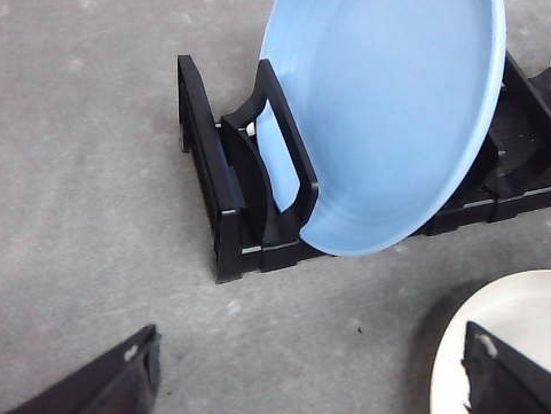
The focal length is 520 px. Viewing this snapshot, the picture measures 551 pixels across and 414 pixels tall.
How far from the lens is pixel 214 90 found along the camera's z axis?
427 mm

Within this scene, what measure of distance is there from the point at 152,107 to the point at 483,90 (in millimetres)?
262

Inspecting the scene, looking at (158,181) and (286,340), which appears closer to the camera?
(286,340)

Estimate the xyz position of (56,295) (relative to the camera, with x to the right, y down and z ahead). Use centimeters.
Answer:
(-12.8, 5.2, 31.8)

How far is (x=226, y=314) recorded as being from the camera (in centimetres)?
32.3

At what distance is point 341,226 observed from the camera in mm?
318

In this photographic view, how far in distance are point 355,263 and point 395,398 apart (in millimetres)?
91

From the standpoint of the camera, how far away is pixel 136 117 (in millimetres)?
401

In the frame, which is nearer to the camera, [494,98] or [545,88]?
[494,98]

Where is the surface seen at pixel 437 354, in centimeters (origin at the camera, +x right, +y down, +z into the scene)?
(9.3, 8.6, 29.5)

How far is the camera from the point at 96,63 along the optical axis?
42.6cm

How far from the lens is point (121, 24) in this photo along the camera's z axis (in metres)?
0.46

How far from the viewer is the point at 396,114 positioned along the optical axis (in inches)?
11.48

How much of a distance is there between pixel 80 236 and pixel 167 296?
0.07m

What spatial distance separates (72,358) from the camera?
29.8 centimetres

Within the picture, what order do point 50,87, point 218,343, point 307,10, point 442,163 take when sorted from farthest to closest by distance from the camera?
point 50,87 > point 307,10 > point 218,343 > point 442,163

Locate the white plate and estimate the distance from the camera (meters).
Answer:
(538, 319), 0.330 meters
